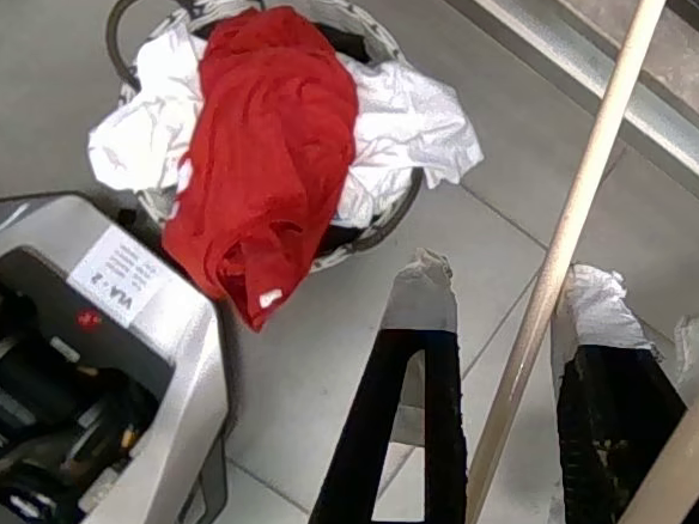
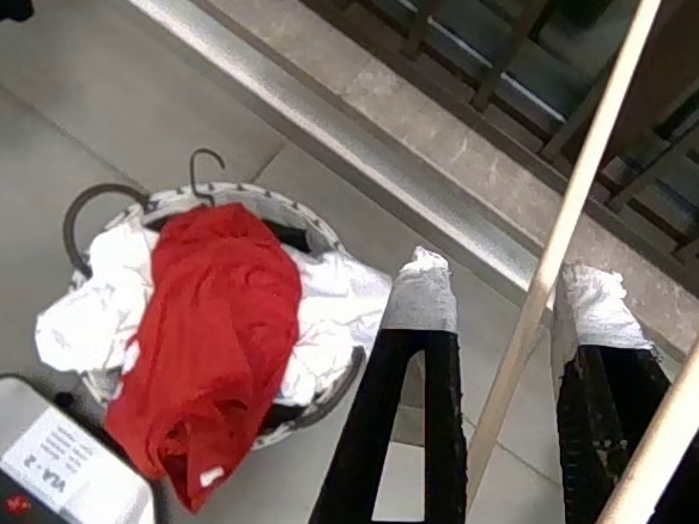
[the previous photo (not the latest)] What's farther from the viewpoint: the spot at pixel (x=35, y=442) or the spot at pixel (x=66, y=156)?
the spot at pixel (x=66, y=156)
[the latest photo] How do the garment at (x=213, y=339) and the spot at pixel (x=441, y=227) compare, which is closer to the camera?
the garment at (x=213, y=339)
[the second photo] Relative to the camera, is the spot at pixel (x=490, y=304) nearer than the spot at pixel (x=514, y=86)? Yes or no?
no
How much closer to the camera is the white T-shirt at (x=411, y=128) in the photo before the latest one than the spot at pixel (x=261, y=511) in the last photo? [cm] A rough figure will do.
33 cm
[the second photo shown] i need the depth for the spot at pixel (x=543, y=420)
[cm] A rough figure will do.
146 cm
